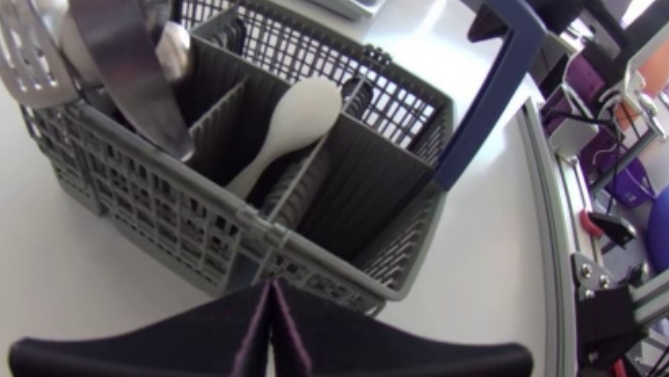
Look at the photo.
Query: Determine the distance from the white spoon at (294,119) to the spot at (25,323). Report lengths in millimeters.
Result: It comes to 205 mm.
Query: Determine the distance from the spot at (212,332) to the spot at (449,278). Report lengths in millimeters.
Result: It comes to 273 mm.
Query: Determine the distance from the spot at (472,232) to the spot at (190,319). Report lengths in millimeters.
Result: It comes to 321 mm.
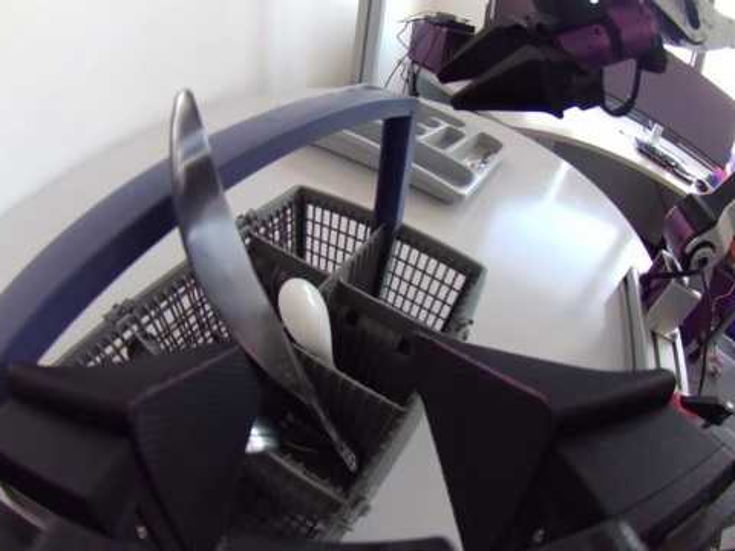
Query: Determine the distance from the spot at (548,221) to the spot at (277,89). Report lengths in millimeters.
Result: It comes to 834 mm.
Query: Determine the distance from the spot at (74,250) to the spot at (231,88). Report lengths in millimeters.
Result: It comes to 883 mm.
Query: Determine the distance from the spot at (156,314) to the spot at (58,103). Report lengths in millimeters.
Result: It comes to 546 mm.
